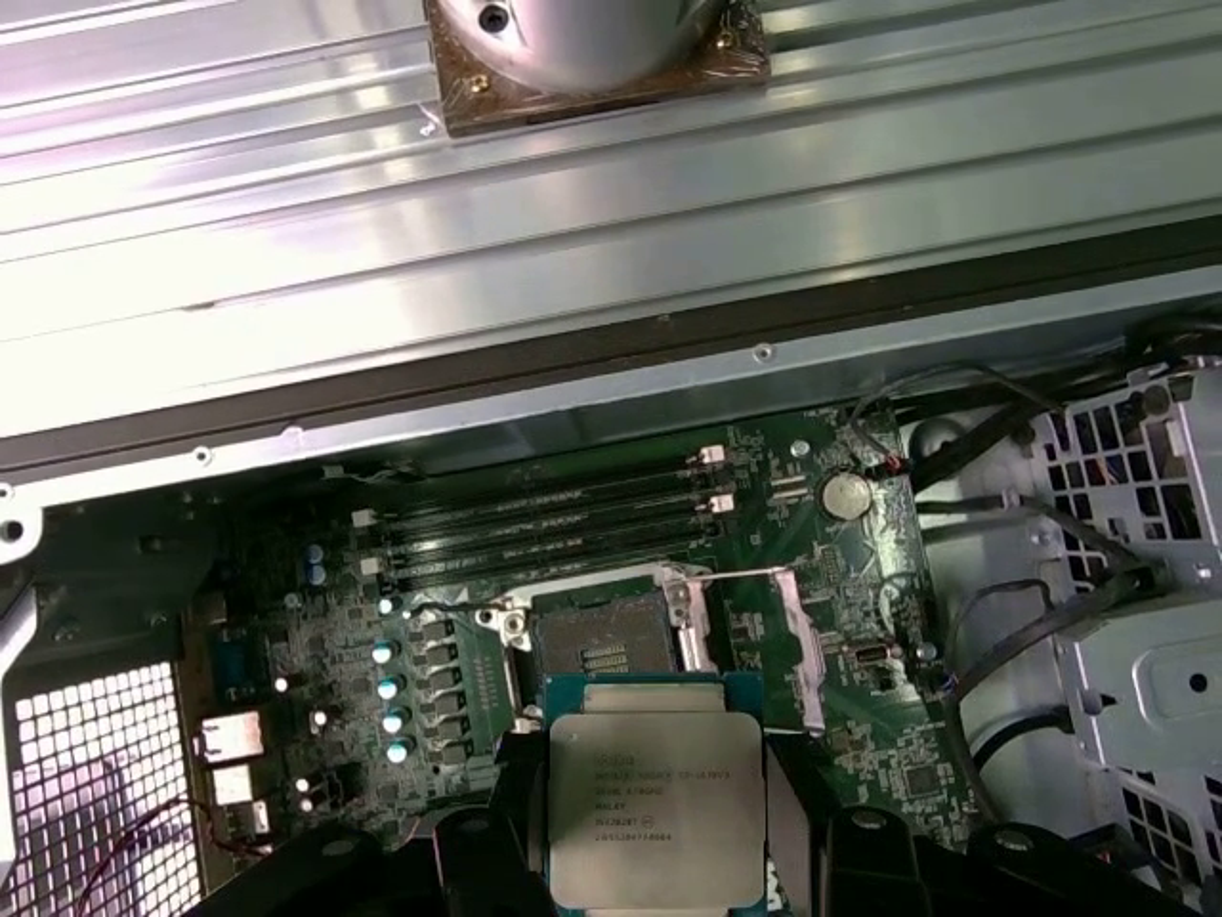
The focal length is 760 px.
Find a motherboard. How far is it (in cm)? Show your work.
Location: (409, 606)
Opposite edges: (224, 627), (932, 627)
Size in pixels = 932 − 224 = 708 px
Actual size ≈ 30.2 cm
Depth = focal length × actual size ÷ size in pixels = 760 × 30.2 ÷ 708 = 32.4 cm
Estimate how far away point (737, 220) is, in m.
0.360
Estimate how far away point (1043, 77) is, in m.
0.360
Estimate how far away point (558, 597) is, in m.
0.323
